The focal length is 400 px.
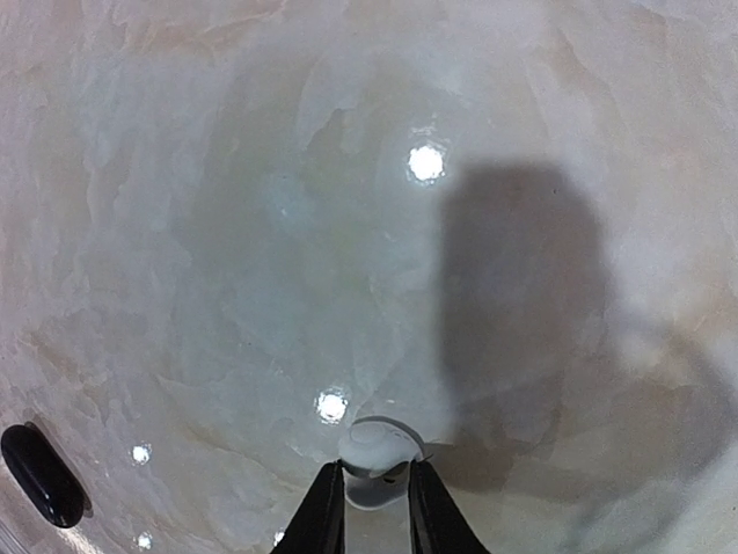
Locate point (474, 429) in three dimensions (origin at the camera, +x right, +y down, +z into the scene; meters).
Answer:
(0.028, 0.040, 0.097)

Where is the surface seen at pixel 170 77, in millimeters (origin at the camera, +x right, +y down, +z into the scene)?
(-62, -62, 102)

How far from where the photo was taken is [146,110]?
0.106 metres

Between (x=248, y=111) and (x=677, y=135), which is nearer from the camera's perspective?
(x=677, y=135)

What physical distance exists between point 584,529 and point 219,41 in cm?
18.5

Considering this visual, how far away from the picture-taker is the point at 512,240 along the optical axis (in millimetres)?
87

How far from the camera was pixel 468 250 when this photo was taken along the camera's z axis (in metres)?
0.090

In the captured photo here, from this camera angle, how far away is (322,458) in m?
0.110

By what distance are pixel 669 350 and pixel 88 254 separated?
0.618ft

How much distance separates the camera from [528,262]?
87 millimetres

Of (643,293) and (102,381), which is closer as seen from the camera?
(643,293)

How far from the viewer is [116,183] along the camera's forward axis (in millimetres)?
113

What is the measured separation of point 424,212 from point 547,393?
55 mm

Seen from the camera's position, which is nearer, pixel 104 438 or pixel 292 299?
pixel 292 299

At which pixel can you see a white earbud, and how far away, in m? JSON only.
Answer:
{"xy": [379, 445], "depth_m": 0.099}

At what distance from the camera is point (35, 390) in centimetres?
15.1

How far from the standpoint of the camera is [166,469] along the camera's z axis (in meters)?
0.130

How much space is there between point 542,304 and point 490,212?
0.025m
